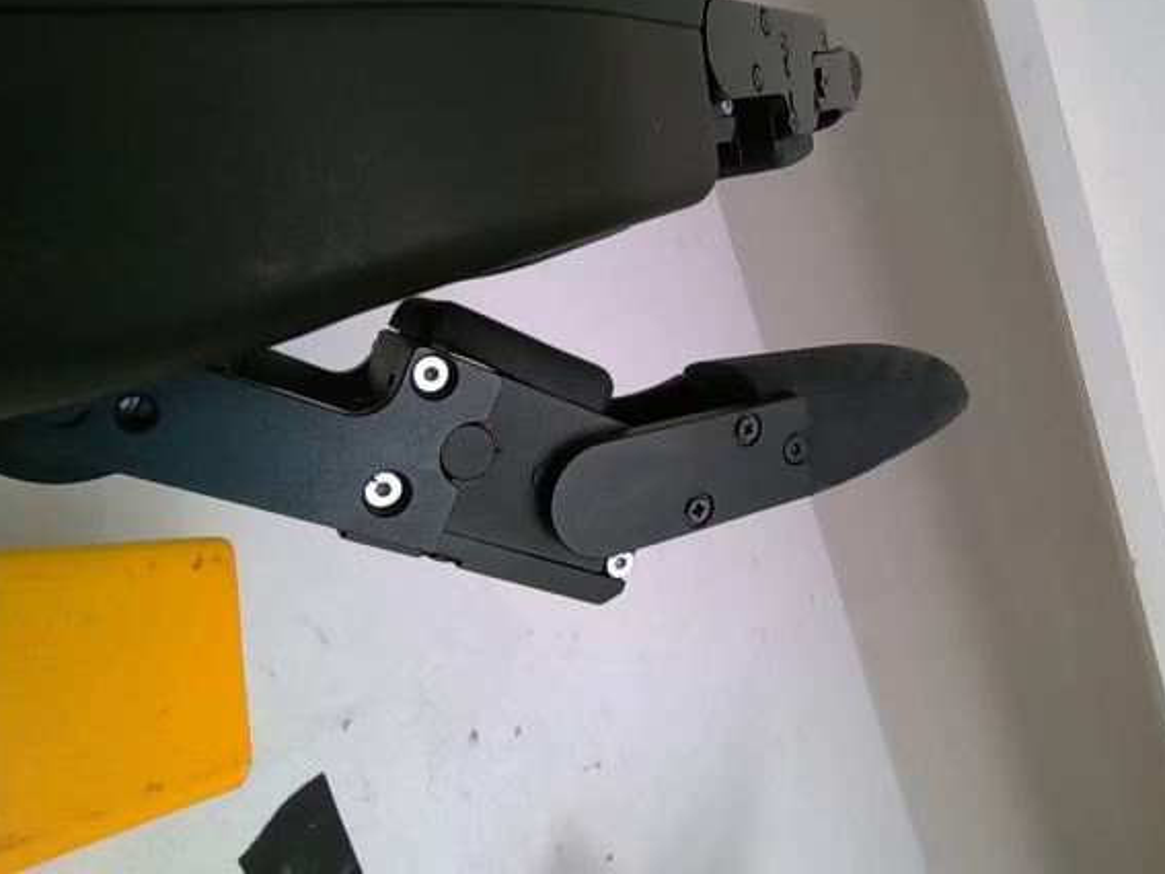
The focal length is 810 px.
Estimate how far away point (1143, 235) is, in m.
0.56
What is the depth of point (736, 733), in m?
0.46
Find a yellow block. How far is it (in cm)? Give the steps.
Pixel: (118, 642)
Endpoints: (103, 547), (122, 828)
Size in the image = √((122 - 103)² + (828 - 547)²) = 282 px
True size ≈ 4.5 cm
Depth = focal length × true size / size in the image = 810 × 4.5 / 282 = 12.9 cm
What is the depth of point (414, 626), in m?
0.26
